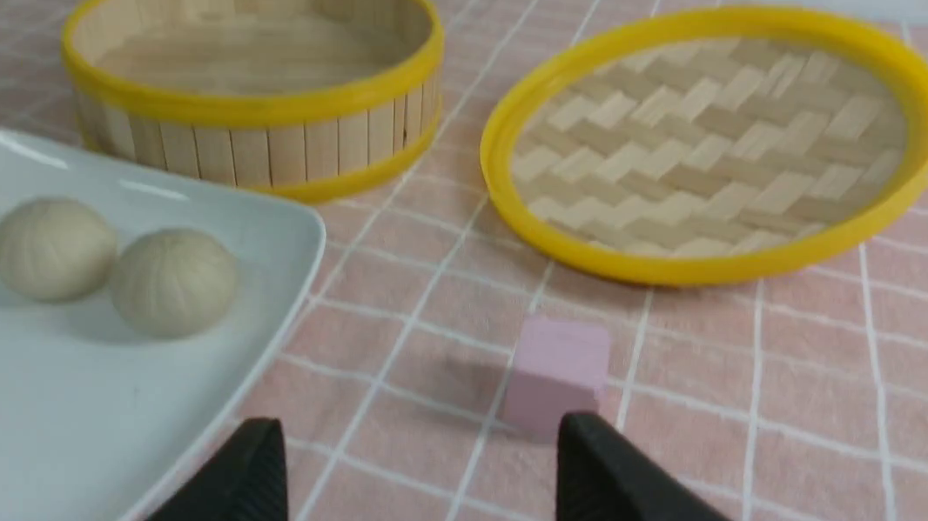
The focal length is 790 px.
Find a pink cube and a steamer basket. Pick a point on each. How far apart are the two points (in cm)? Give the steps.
Pink cube: pixel (558, 364), depth ≈ 29.5 cm
Steamer basket: pixel (252, 62), depth ≈ 51.8 cm
Gap in the image plane ≈ 22.9 cm
Depth gap = 51.8 - 29.5 = 22.3 cm
Total distance = √(gap in the image plane² + depth gap²) = √(22.9² + 22.3²) = 32.0 cm
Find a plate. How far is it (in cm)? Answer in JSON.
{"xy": [16, 423], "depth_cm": 30.6}
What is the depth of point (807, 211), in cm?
37.9
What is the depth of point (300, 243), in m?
0.374
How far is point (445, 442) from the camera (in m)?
0.306
